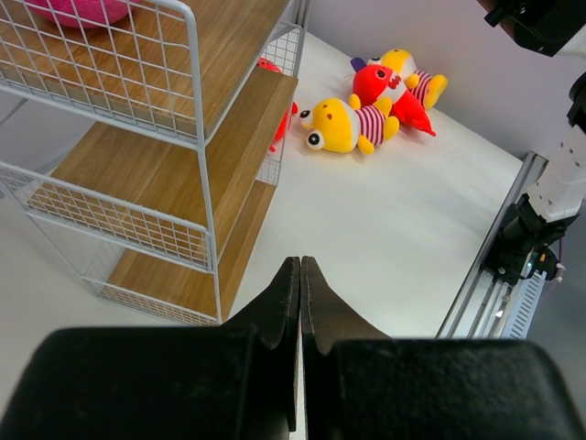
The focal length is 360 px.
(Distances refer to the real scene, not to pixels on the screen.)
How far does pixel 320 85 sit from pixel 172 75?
2.411ft

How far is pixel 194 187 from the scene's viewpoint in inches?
14.62

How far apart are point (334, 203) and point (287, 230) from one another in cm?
11.7

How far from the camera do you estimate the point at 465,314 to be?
621 mm

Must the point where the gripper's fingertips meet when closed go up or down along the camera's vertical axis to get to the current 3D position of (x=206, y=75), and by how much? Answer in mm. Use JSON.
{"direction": "up", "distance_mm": 107}

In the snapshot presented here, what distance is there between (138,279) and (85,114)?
0.400 m

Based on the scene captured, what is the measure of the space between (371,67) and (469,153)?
0.310 m

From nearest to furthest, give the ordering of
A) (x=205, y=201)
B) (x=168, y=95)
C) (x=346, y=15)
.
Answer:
1. (x=168, y=95)
2. (x=205, y=201)
3. (x=346, y=15)

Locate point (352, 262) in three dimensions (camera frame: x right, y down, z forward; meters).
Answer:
(0.097, 0.075, 0.640)

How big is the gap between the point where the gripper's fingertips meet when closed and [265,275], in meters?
0.459

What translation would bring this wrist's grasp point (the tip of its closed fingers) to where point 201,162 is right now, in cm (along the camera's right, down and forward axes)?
(-5.7, -5.3, 6.1)

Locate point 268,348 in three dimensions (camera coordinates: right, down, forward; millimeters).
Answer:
(-3, 15, 41)

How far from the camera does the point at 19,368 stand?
0.471 metres

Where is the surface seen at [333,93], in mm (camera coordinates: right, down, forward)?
(89, -313, 882)

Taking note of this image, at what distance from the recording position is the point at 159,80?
207 mm

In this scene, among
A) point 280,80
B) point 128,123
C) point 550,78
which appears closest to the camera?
point 128,123

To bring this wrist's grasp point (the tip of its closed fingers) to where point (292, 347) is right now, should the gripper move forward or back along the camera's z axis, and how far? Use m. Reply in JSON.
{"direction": "back", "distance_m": 0.079}

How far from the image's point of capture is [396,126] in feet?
2.496

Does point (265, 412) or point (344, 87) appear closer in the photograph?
point (265, 412)

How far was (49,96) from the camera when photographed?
0.656 feet

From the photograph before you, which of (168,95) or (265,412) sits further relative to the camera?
(168,95)

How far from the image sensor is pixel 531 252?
2.256 feet

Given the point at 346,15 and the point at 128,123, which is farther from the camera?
the point at 346,15

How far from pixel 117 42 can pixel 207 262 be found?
19.2cm

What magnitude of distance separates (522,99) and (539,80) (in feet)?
0.178

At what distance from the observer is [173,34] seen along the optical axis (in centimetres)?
23.3

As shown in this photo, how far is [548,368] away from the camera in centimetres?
3.1
